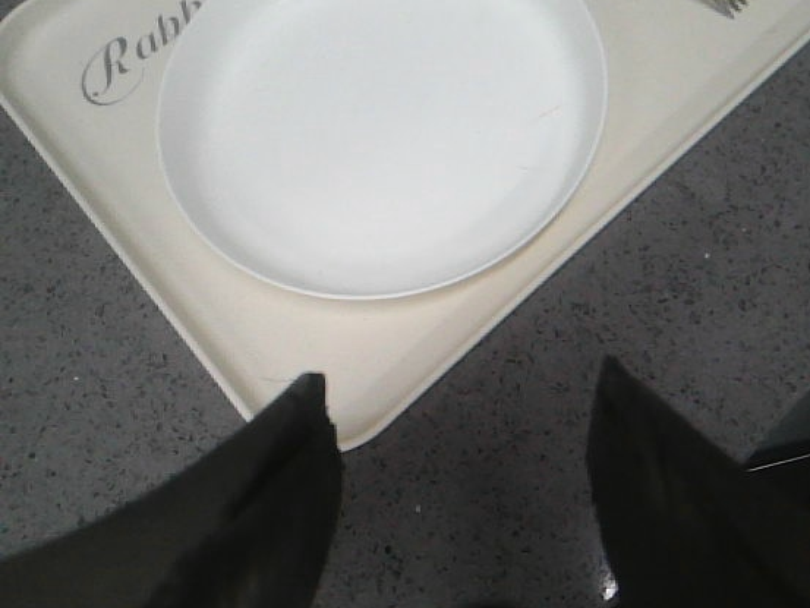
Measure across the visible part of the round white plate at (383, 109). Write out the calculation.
Real span ≈ 18.3 cm
Edge pixels: (158, 119), (602, 119)
Span in the image = 602 − 158 = 444 px
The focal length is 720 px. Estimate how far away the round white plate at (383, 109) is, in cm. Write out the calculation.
Distance from the camera = focal length × real span / span in the image = 720 × 18.3 / 444 = 29.7 cm
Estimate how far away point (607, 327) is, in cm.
27.2
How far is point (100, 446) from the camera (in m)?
0.271
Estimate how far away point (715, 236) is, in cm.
28.2
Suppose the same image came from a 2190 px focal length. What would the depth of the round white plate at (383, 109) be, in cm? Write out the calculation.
Distance from the camera = focal length × real span / span in the image = 2190 × 18.3 / 444 = 90.3 cm
